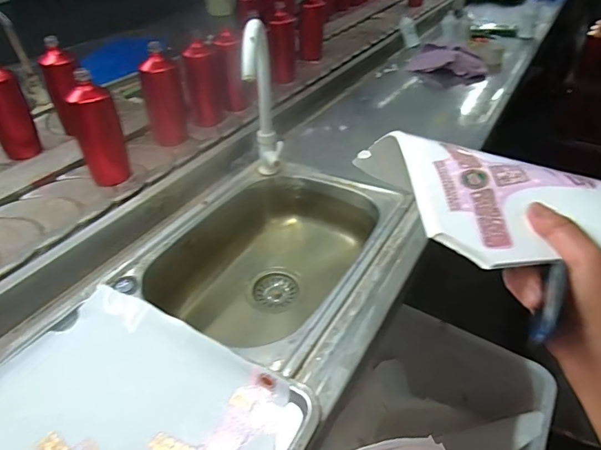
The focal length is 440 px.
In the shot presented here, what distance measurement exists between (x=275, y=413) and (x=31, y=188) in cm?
66.7

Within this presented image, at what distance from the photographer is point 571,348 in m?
0.291

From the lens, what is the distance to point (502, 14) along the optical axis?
80.89 inches

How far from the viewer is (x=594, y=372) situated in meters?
0.284

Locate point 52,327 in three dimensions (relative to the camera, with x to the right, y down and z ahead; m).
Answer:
(-0.328, 0.136, 0.577)

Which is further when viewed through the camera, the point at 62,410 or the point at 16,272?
the point at 16,272

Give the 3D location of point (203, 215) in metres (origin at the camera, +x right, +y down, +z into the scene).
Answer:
(-0.173, -0.016, 0.780)

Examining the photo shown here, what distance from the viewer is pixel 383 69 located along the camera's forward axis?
1469 millimetres

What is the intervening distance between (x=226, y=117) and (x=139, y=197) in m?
0.383

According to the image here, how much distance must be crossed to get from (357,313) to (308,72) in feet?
3.170

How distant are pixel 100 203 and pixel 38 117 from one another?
43.4cm

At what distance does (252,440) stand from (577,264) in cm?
34.5

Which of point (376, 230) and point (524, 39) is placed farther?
point (524, 39)

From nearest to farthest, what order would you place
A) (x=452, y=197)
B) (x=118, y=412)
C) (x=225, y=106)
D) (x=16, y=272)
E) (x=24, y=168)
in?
(x=452, y=197) → (x=118, y=412) → (x=16, y=272) → (x=24, y=168) → (x=225, y=106)

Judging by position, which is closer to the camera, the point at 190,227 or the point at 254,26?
the point at 254,26

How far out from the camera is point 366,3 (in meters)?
2.172

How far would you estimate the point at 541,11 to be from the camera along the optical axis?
7.620 feet

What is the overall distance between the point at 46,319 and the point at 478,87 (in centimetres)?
128.7

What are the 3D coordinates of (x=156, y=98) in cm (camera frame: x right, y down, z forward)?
(-30.2, -26.5, 91.2)

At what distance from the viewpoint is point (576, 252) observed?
11.59 inches

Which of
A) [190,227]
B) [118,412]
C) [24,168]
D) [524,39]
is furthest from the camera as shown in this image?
[524,39]

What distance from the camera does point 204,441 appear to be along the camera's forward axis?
1.492 feet

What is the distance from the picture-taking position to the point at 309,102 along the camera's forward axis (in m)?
1.194
